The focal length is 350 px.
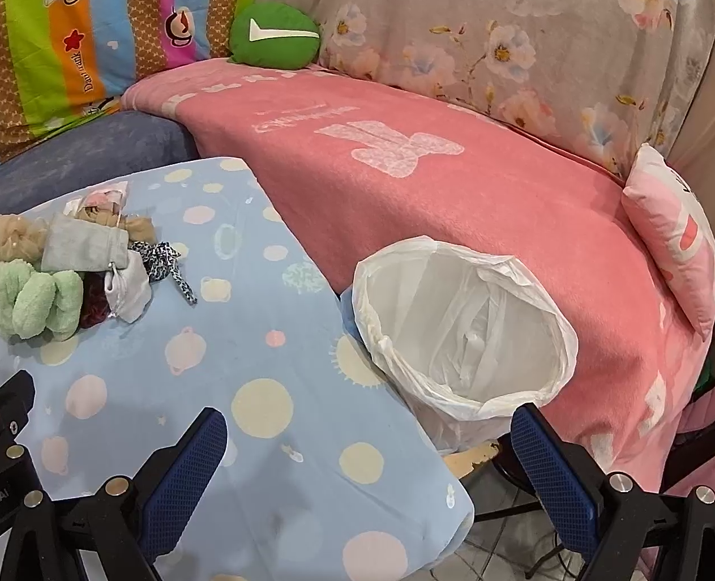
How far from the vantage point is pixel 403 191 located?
0.50 m

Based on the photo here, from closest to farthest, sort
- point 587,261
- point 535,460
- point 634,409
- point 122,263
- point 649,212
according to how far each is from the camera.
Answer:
1. point 535,460
2. point 122,263
3. point 634,409
4. point 587,261
5. point 649,212

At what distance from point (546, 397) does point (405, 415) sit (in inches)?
5.44

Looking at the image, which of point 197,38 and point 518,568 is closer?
point 518,568

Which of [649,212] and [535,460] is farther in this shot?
[649,212]

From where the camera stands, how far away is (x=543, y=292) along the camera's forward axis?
39.7cm

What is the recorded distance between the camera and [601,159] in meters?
0.78

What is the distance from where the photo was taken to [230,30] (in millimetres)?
1007

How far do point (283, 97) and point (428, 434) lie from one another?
827mm

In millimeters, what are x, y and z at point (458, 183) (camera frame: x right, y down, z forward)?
(165, -179, 547)

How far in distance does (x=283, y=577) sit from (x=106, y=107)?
1.29 metres

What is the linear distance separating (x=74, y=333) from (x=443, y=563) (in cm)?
100.5

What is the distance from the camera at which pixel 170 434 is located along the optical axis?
0.24 metres

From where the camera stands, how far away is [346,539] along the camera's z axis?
203 millimetres

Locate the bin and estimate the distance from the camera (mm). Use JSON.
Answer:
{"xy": [471, 329], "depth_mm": 491}

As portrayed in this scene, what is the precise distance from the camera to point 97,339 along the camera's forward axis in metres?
0.28

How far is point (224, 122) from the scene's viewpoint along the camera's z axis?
0.65 meters

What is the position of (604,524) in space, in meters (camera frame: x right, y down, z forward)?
(0.056, 0.052, 0.051)
